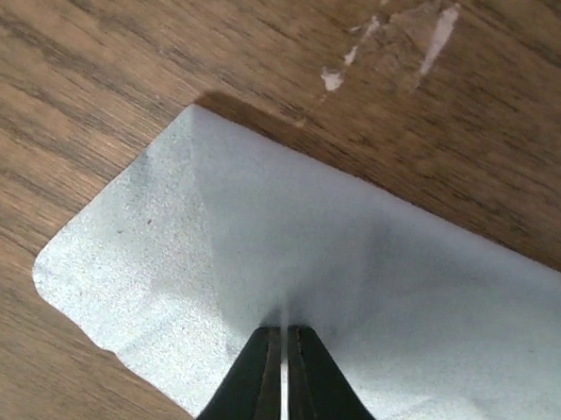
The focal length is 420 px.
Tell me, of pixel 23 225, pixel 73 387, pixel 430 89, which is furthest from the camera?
pixel 73 387

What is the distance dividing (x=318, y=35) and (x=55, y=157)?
57mm

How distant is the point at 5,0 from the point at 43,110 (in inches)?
0.76

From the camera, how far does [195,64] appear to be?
2.86 inches

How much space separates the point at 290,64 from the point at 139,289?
0.058m

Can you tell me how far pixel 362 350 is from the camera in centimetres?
9.3

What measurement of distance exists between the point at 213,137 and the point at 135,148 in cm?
1.6

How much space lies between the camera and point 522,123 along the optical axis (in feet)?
0.232

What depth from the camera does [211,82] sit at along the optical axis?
0.241 feet

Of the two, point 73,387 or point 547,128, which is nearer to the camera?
point 547,128

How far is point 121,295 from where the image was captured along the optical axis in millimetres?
94

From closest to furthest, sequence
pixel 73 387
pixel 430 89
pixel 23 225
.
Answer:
1. pixel 430 89
2. pixel 23 225
3. pixel 73 387

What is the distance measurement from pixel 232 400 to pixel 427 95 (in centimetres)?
5.9

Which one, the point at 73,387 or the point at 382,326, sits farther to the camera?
the point at 73,387

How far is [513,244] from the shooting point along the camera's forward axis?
0.265ft

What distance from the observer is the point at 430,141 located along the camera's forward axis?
0.243 ft

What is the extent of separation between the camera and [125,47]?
7.2 cm

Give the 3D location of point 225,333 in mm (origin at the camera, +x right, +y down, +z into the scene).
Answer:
(-13, 28, 95)

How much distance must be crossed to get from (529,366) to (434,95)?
63 mm

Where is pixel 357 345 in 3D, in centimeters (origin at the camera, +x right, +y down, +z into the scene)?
(1.7, 3.0, 9.3)

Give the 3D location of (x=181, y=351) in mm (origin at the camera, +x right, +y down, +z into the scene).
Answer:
(-24, 34, 100)

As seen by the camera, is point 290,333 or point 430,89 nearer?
point 430,89

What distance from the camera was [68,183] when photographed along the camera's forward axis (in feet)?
0.282
